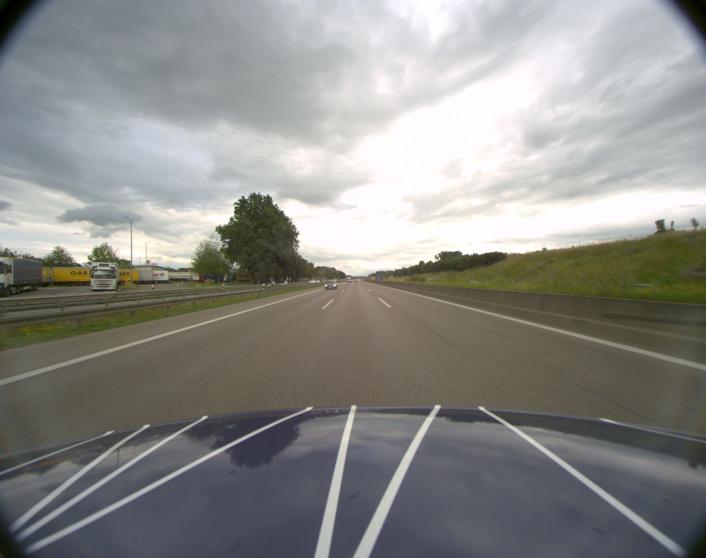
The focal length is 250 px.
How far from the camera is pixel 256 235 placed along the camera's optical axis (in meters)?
61.8

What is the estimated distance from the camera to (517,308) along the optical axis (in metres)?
9.40

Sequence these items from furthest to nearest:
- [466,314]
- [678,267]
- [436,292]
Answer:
1. [678,267]
2. [436,292]
3. [466,314]

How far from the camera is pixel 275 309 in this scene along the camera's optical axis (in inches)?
555

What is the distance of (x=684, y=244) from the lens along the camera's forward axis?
107 feet

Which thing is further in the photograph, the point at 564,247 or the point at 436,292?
the point at 564,247

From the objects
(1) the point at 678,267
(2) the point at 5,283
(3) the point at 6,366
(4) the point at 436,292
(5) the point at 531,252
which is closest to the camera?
(3) the point at 6,366

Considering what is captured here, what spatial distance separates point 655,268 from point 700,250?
13.8 ft

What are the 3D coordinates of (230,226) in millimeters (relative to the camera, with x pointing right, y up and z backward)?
(-31656, 14261, -63463)

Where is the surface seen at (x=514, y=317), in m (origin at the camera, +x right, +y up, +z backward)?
(6.09, -1.35, -9.46)

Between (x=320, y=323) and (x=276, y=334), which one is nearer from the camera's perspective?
(x=276, y=334)

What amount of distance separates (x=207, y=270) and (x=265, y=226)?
16716 millimetres

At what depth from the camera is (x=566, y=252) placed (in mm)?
52584

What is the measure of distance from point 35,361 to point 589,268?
59309mm

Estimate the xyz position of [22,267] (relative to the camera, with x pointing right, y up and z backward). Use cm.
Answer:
(-3597, 159, -2690)

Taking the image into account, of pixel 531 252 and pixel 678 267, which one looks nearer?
pixel 678 267

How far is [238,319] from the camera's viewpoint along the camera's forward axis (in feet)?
35.9

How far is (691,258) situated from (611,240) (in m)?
17.7

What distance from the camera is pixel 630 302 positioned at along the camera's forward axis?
5.95 meters

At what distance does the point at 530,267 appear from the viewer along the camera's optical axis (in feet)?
192

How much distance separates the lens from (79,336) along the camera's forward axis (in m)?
7.81

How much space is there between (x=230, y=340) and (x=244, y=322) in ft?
10.1

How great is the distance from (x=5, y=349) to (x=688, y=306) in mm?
15711
